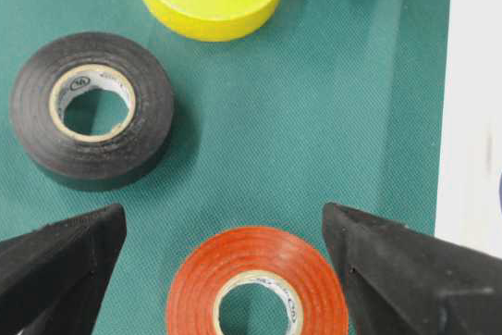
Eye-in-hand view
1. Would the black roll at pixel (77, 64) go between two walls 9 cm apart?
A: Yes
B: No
A
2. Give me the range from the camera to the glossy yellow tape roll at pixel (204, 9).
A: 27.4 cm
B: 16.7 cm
A
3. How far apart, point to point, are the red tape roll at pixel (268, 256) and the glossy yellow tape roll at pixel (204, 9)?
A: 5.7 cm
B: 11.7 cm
B
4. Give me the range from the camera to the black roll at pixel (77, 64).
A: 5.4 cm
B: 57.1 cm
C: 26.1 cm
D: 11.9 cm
C
